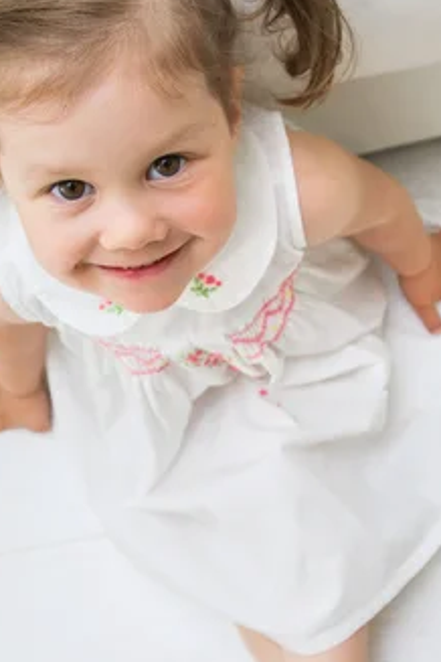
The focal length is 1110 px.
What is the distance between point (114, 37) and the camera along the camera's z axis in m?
0.68

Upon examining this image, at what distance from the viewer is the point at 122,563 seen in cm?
117

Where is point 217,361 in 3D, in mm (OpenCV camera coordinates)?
(-3, 28, 996)

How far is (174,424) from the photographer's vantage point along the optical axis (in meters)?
1.04

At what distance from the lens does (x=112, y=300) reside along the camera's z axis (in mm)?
799

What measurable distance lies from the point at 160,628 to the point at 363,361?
0.36 m

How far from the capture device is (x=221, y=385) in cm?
106

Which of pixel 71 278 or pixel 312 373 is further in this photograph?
pixel 312 373

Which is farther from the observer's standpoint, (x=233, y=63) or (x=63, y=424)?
(x=63, y=424)

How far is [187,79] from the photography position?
696 mm

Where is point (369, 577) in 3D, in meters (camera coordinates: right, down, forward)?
(0.14, 0.24, 1.04)

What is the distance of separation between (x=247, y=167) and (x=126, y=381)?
0.87 ft

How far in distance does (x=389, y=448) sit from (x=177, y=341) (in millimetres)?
294

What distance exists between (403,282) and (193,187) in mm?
450

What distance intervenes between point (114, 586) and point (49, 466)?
150 mm

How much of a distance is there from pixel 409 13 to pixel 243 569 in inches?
20.6

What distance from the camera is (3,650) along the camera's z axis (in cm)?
118

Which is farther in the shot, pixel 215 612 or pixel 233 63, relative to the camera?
pixel 215 612

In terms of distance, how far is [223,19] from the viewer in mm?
761

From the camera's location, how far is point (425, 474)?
3.62ft

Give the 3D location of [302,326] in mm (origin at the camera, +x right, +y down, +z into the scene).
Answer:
(75, -3, 1009)
